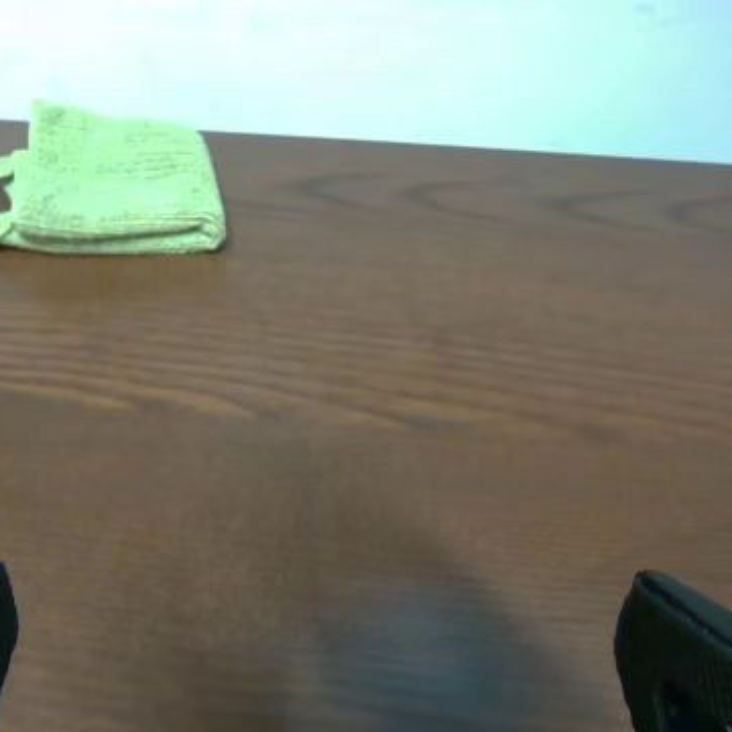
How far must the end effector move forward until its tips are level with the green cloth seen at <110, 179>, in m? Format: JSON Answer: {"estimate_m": 0.375}
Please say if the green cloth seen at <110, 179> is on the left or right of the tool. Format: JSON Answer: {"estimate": "left"}
